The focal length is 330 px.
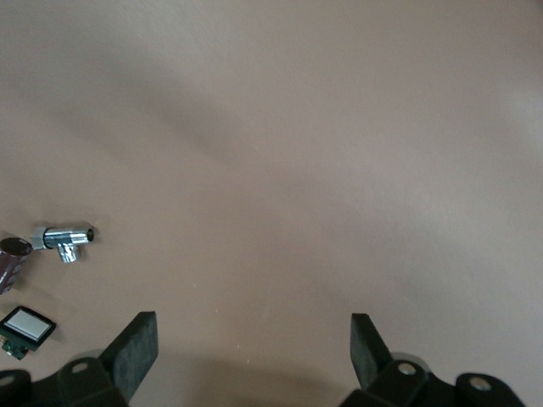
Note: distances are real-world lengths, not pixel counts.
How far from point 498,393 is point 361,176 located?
0.898 ft

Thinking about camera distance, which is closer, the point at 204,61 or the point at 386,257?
the point at 204,61

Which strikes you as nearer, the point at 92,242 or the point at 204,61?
the point at 204,61

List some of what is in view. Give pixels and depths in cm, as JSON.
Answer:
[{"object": "small white-topped switch", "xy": [28, 326], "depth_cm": 38.1}, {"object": "chrome fitting", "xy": [64, 239], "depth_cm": 34.8}]

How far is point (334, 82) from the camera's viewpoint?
1.054 ft

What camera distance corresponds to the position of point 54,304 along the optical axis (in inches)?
15.49

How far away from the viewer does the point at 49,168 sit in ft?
1.127

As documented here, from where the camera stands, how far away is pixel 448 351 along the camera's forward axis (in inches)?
16.59

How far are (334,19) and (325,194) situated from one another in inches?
6.66

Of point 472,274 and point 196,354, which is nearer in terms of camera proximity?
point 472,274

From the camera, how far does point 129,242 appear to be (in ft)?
1.213

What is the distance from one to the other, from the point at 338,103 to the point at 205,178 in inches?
6.18

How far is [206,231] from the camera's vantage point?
367 mm

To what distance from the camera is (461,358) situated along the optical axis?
1.395 feet

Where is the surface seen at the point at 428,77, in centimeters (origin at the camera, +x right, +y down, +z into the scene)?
(15.2, -12.7, 32.1)

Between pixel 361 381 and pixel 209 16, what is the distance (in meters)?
0.315

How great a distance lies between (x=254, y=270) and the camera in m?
0.382

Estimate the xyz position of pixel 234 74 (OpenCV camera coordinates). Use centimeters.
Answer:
(-3.8, -12.9, 31.8)
